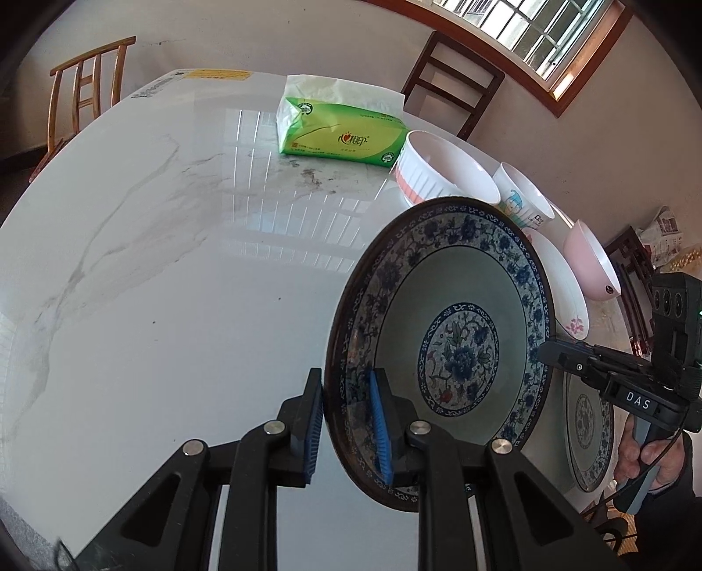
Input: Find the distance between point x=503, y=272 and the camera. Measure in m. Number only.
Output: 0.171
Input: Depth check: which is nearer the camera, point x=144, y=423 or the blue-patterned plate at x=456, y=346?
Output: point x=144, y=423
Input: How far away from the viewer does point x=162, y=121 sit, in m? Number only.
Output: 0.217
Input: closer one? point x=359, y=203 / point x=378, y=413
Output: point x=378, y=413
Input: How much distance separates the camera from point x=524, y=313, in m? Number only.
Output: 0.180
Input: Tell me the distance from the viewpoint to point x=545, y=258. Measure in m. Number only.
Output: 0.319
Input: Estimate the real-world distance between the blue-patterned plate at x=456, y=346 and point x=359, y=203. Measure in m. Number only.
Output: 0.155
